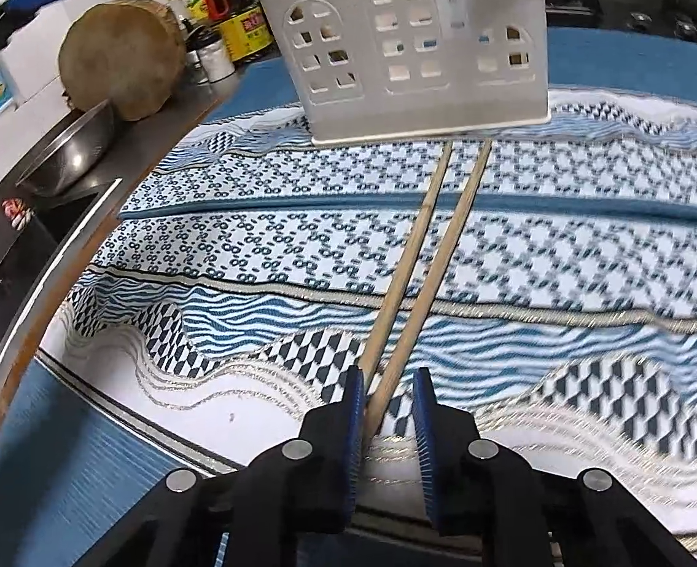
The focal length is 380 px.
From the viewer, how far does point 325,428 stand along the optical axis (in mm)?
91

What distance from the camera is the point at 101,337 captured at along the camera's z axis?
0.767 ft

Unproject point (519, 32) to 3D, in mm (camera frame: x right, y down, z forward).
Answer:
(107, -164, 188)

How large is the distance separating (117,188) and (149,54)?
332 mm

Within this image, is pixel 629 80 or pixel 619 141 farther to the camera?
pixel 629 80

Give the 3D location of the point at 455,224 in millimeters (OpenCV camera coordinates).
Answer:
(58, -32, 198)

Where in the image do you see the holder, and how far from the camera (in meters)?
(416, 63), 0.220 meters

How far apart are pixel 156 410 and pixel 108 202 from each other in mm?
395

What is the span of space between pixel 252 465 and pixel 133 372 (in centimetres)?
17.1

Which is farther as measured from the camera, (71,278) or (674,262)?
(71,278)

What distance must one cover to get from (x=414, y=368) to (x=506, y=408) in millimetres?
42

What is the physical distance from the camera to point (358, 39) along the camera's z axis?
0.703ft

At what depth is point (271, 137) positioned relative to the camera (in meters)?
0.335

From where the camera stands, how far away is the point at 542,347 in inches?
5.55

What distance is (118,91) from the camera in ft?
2.127

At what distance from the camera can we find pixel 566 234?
0.563 feet

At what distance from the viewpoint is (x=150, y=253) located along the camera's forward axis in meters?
0.279

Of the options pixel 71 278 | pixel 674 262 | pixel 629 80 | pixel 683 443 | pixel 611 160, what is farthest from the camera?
pixel 71 278
